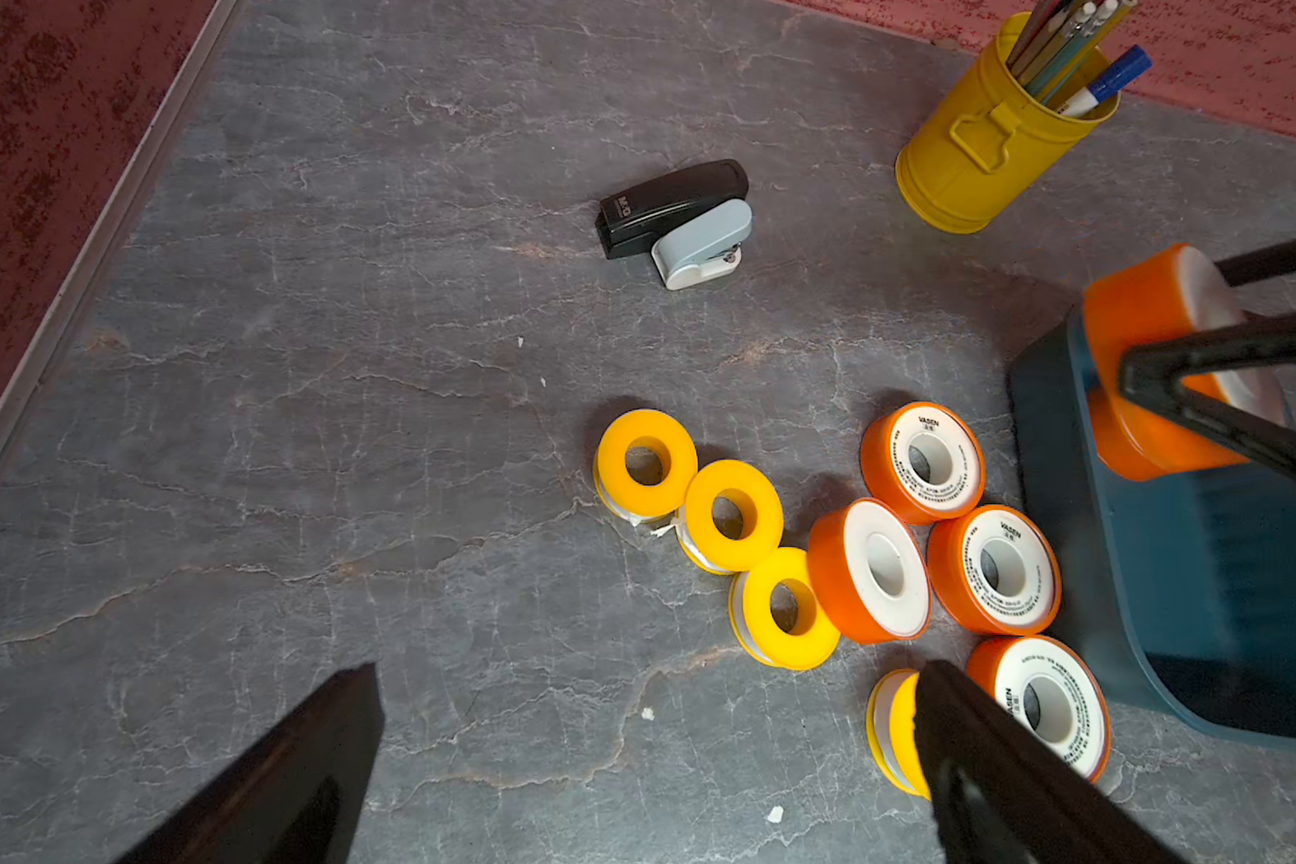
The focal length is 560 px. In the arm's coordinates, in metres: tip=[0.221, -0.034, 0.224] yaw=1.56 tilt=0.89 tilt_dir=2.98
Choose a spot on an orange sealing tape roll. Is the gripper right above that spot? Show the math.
Orange sealing tape roll: at (920, 455)
Going straight down, the gripper lands at: (565, 651)
Offset right in the picture ≈ 0.235 m
Offset up in the picture ≈ 0.112 m
Picture right, in the arm's axes = (cos(yaw), sin(yaw)) = (cos(1.56), sin(1.56)) = (0.011, 1.000)
Picture up, in the arm's axes = (-sin(yaw), cos(yaw)) = (-1.000, 0.011)
Move = offset right × picture right + offset up × picture up = 0.235 × (0.011, 1.000) + 0.112 × (-1.000, 0.011) = (-0.109, 0.236) m
Goal = tip + move = (0.221, -0.034) + (-0.109, 0.236) = (0.112, 0.202) m
Distance to move = √((-0.109)² + 0.236²) = 0.260 m
Lined up (within 0.02 m)? 0.260 ≥ 0.02, so no
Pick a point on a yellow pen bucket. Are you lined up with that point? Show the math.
Yellow pen bucket: at (991, 139)
Going straight down, the gripper lands at: (565, 651)
Offset right in the picture ≈ 0.271 m
Offset up in the picture ≈ 0.300 m
Picture right, in the arm's axes = (cos(yaw), sin(yaw)) = (cos(1.56), sin(1.56)) = (0.011, 1.000)
Picture up, in the arm's axes = (-sin(yaw), cos(yaw)) = (-1.000, 0.011)
Move = offset right × picture right + offset up × picture up = 0.271 × (0.011, 1.000) + 0.300 × (-1.000, 0.011) = (-0.297, 0.274) m
Goal = tip + move = (0.221, -0.034) + (-0.297, 0.274) = (-0.076, 0.240) m
Distance to move = √((-0.297)² + 0.274²) = 0.404 m
Lined up (within 0.02 m)? 0.404 ≥ 0.02, so no
